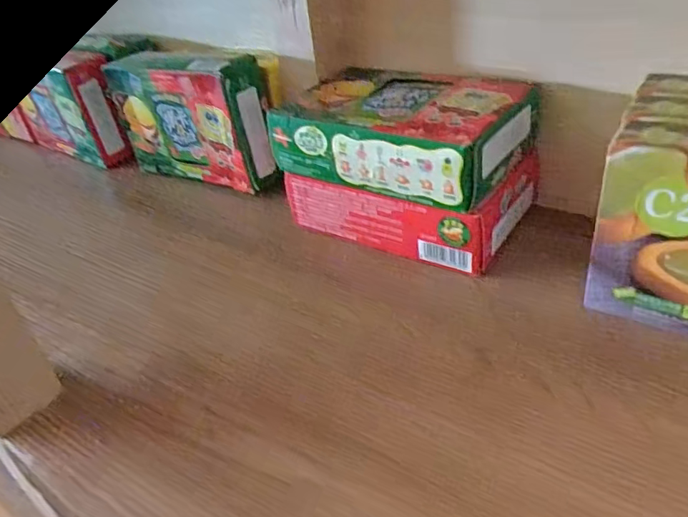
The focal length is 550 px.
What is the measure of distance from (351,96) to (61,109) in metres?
0.30

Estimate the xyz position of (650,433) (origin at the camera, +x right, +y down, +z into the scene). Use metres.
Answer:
(0.125, 0.071, 0.224)

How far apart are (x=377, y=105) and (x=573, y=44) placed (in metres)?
0.12

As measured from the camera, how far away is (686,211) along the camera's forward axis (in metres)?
0.23

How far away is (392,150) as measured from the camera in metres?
0.29

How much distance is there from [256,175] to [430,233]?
0.511 ft

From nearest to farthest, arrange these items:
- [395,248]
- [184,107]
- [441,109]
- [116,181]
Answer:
1. [441,109]
2. [395,248]
3. [184,107]
4. [116,181]

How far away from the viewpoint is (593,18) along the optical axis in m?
0.34

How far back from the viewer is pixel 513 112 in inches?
11.89

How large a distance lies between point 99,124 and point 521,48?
0.35 meters

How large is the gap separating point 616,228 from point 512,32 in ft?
0.49

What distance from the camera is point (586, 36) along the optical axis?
0.33 meters

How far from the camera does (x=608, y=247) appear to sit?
0.26 m

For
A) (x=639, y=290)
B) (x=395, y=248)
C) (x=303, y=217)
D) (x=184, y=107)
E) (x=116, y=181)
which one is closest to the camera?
(x=639, y=290)

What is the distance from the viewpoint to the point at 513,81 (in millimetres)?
325

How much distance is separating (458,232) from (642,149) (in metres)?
0.10

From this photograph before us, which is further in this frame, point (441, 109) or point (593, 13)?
point (593, 13)

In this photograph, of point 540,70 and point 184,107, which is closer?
point 540,70

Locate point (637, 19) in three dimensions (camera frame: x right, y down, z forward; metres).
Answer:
(0.179, -0.146, 0.337)

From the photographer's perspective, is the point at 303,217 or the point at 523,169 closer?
the point at 523,169

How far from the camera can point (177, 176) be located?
455mm

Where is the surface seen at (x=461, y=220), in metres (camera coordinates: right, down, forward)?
(0.063, -0.020, 0.294)

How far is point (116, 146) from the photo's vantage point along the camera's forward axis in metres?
0.51
